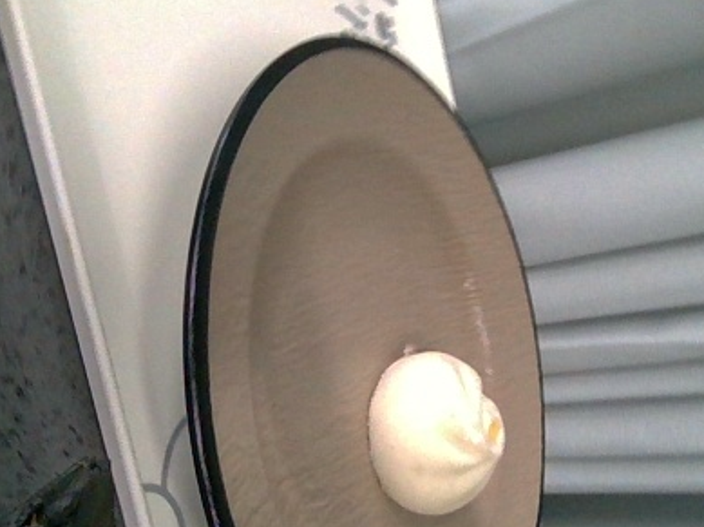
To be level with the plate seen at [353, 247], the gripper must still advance 15.9 centimetres.
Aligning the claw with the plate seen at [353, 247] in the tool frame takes 0.4 centimetres left and 3.6 centimetres down.
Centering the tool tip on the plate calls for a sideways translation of 0.4 centimetres left.
